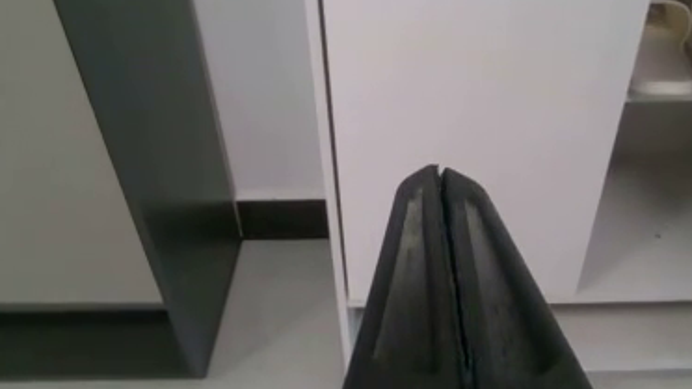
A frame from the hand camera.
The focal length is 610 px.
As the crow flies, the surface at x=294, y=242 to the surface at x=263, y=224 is 5.4 centimetres.
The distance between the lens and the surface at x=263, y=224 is 93.5 centimetres.
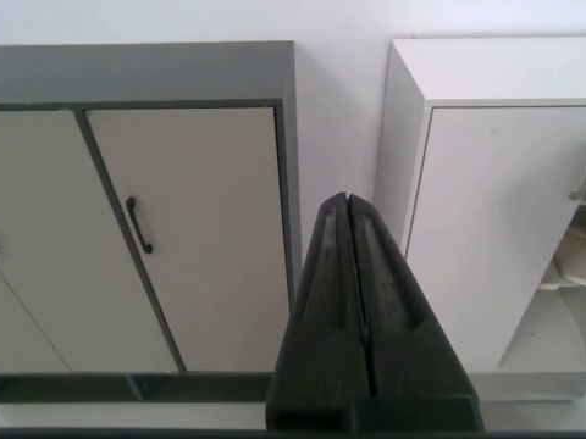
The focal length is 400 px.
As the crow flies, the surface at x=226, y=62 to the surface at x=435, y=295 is 51.4 centimetres.
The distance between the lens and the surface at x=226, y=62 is 61.8 centimetres.
